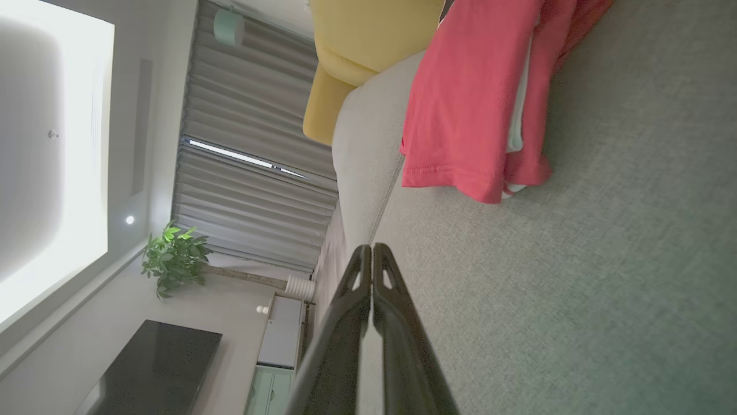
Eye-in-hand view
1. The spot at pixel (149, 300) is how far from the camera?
2.92 metres
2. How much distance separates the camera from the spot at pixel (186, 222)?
3.81 metres
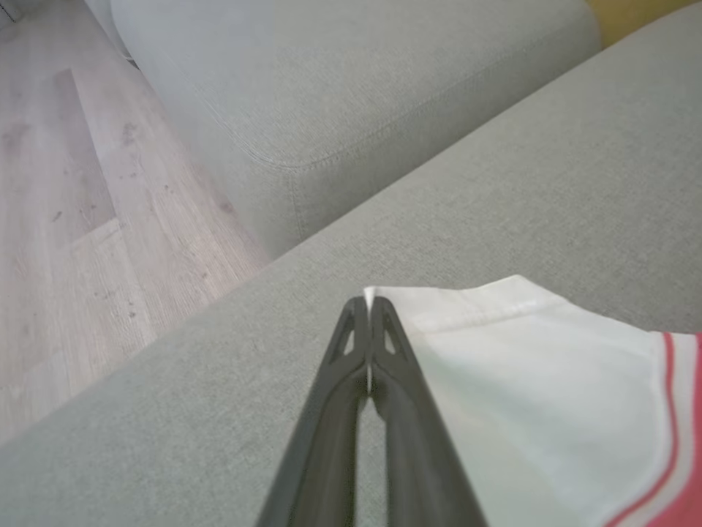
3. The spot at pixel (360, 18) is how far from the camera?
0.47 metres
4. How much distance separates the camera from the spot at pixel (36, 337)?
0.75 metres
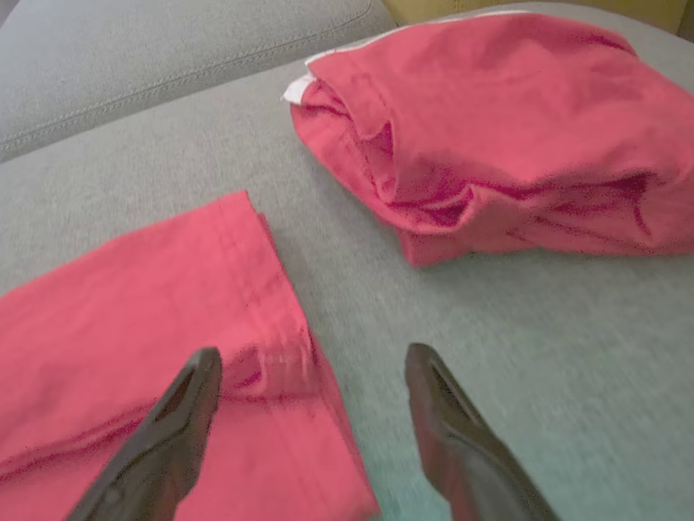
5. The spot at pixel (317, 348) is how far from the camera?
0.15 metres
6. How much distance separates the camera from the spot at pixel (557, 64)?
0.22 metres
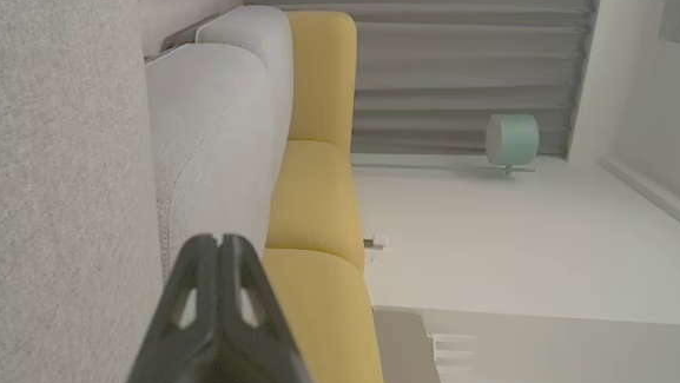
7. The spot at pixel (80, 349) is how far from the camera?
0.24 metres
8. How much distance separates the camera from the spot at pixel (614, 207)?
3.19 metres
